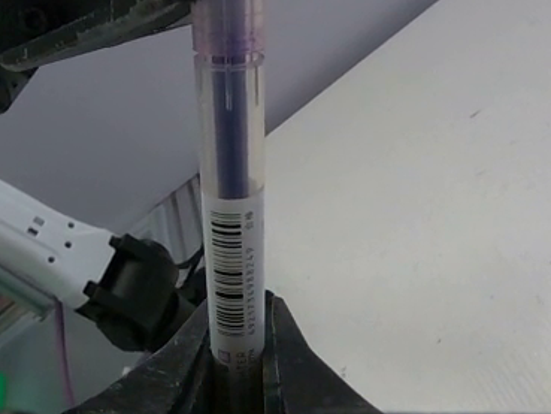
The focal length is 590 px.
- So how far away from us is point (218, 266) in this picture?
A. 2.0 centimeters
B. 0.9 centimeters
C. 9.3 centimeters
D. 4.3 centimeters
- C. 9.3 centimeters
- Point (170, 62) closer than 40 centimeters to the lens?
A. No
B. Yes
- A. No
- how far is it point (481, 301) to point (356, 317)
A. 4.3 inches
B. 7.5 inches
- A. 4.3 inches
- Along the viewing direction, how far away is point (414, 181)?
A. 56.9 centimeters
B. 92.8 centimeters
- A. 56.9 centimeters
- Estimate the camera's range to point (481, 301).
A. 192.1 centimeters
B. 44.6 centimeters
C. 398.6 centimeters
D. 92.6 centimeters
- B. 44.6 centimeters
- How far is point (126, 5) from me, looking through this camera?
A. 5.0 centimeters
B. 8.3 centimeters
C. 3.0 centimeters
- B. 8.3 centimeters
